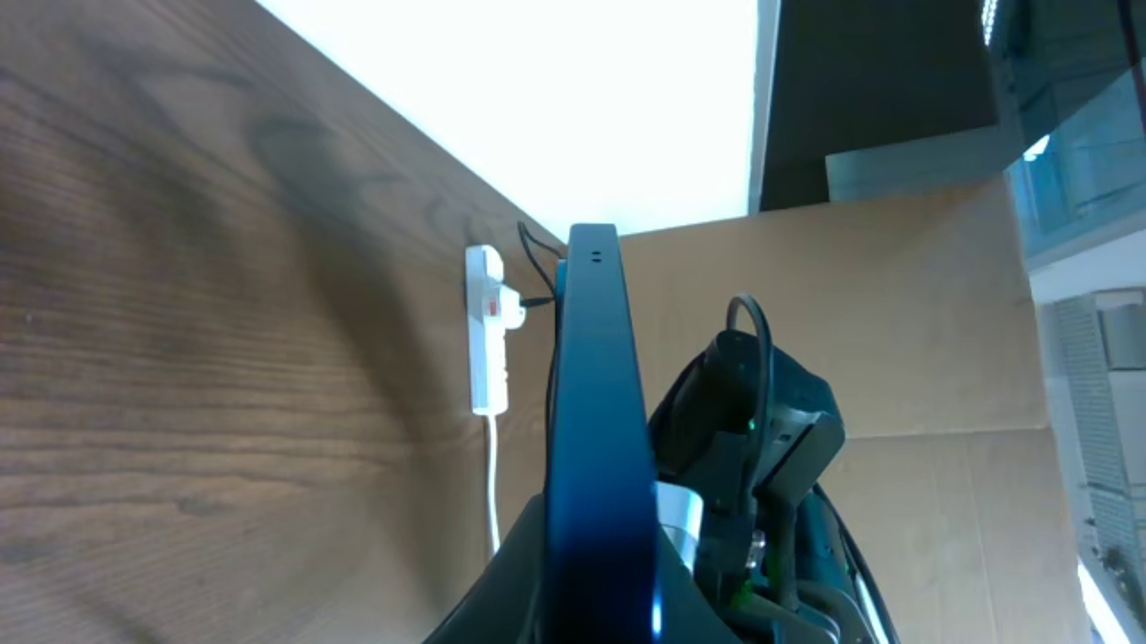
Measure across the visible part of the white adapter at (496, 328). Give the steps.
Real size ≈ 20.5 cm
Edges: (492, 248), (501, 413)
Size in pixels = √((501 − 492)² + (413 − 248)²) = 165 px
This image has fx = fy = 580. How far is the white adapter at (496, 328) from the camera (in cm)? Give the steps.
Distance = focal length × real size ÷ size in pixels = 580 × 20.5 ÷ 165 = 72.1 cm
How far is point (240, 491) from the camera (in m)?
0.36
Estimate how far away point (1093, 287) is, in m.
2.50
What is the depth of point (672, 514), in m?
0.17
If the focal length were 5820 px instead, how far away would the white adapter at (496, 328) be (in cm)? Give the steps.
Distance = focal length × real size ÷ size in pixels = 5820 × 20.5 ÷ 165 = 723.1 cm
